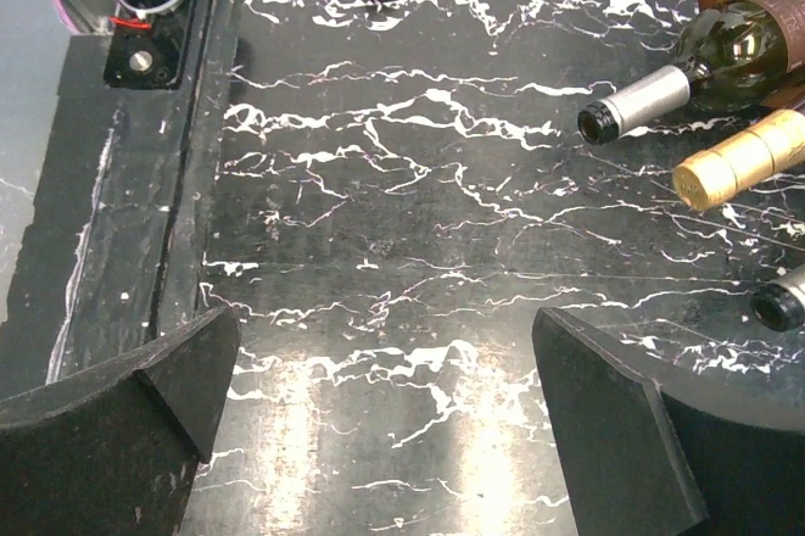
If the image were displayed upside down on a monitor, which of the black cap at x=780, y=311 or the dark wine bottle at x=758, y=37 would a viewer see further down the screen? Answer: the dark wine bottle
Is the claim 'the dark wine bottle at x=758, y=37 is not on the left side of the photo' correct? Answer: yes
